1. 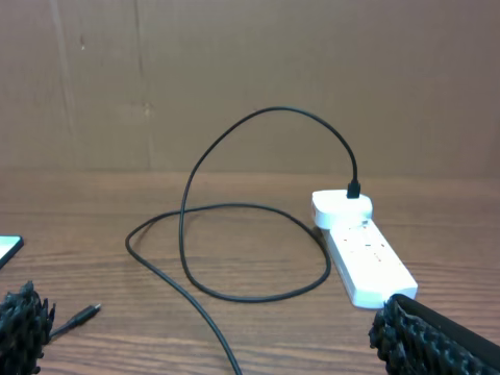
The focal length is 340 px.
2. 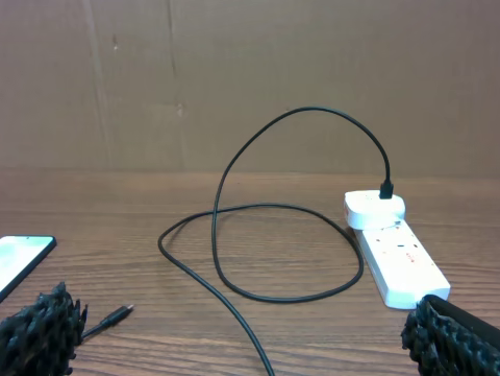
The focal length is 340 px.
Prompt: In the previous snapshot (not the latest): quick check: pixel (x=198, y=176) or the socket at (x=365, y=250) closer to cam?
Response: socket at (x=365, y=250)

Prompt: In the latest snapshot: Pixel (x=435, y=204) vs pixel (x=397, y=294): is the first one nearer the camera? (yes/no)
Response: no

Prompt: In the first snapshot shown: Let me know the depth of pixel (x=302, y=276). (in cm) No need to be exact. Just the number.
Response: 38

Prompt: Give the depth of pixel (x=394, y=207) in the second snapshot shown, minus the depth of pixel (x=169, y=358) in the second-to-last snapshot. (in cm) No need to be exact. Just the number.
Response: 12

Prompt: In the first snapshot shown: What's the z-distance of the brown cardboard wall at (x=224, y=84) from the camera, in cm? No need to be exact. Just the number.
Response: 56

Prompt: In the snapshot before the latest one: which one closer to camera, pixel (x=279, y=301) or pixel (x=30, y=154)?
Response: pixel (x=279, y=301)

